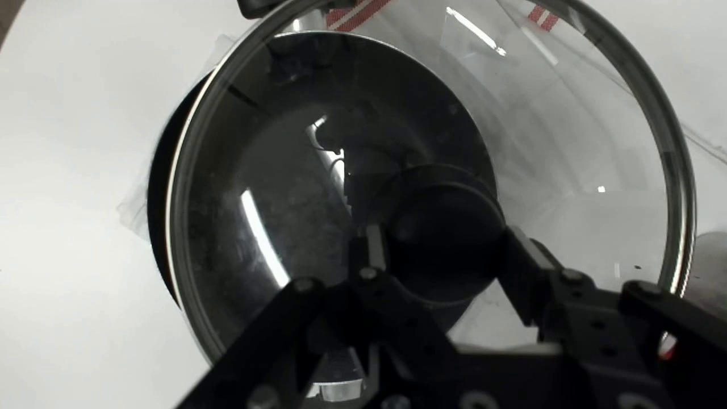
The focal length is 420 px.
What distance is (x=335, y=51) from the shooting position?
0.208 metres

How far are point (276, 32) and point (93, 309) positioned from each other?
0.345 meters

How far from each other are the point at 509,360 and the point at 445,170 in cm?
9.3

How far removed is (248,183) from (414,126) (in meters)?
0.090

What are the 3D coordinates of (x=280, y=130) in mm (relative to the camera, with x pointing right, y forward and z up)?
(-43, 209, 38)

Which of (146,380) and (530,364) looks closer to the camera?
(530,364)

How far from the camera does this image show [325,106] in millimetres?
210

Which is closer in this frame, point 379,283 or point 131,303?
point 379,283

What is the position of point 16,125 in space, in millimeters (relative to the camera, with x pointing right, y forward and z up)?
(-324, 387, 75)

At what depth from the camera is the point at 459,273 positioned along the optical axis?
157 millimetres

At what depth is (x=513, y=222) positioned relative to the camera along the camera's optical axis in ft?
1.309

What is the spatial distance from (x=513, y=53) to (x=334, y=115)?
25.0cm

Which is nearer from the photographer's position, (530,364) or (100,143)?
(530,364)

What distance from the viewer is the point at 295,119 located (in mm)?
209

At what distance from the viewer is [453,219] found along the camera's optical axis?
15.5 cm

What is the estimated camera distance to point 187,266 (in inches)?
8.05

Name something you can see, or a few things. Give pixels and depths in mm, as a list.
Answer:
- lid (562, 147): 394 mm

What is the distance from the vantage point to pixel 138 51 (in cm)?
38.3
